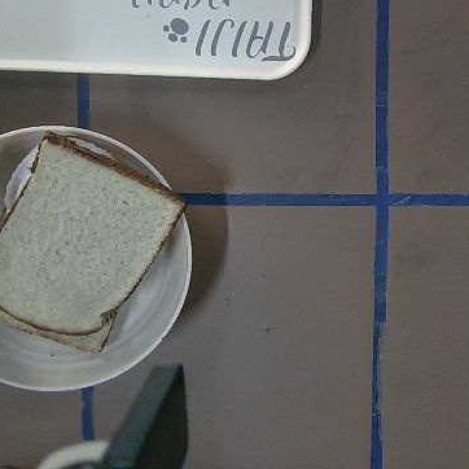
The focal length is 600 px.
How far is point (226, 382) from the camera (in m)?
0.506
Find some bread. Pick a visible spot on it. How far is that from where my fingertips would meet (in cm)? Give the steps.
Where the fingertips would meet: pixel (364, 375), depth ~ 16.0 cm
Bread: pixel (88, 223), depth ~ 44.7 cm
Forward = object depth - fingertip depth = 44.7 - 16.0 = 28.7 cm
Right of the fingertips ~ -18.3 cm
Down from the fingertips ~ -0.9 cm
Distance = sqrt(forward**2 + right**2 + down**2) = sqrt(28.7**2 + (-18.3)**2 + (-0.9)**2) = 34.0 cm
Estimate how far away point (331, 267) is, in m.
0.498
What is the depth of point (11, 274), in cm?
45.4
